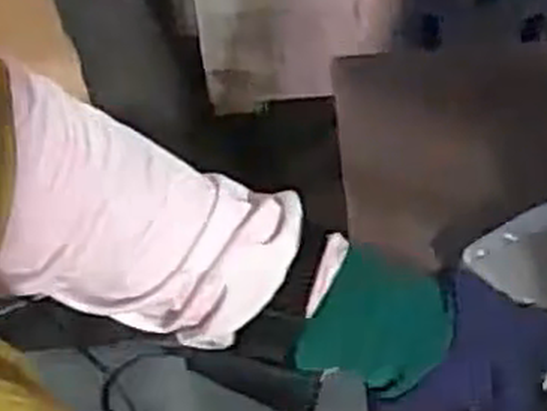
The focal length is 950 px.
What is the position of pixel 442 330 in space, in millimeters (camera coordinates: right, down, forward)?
(82, 60, 450)

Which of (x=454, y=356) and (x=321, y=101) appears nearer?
(x=454, y=356)

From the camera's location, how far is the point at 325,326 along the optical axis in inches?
17.85

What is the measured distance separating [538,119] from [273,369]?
0.345 m

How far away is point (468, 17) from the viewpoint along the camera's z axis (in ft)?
3.038

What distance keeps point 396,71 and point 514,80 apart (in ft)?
0.307

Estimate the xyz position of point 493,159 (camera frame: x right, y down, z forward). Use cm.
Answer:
(16.9, -3.5, 71.4)

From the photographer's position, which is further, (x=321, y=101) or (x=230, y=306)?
(x=321, y=101)

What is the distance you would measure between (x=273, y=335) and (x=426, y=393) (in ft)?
0.260

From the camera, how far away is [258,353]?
1.566ft

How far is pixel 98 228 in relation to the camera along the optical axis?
0.436 m

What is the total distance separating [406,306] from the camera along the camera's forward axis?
1.494 feet

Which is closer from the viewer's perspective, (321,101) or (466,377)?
(466,377)

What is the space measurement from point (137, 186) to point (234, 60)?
0.940m

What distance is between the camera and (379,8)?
1.315 m

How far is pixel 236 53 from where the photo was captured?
133.9 cm

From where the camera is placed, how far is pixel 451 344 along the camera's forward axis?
45.0cm

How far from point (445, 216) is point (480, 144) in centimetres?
7.0

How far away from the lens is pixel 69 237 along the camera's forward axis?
43.8cm

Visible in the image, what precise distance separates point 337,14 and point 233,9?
0.438ft

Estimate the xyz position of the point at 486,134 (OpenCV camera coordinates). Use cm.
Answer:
(16.5, -5.5, 72.3)
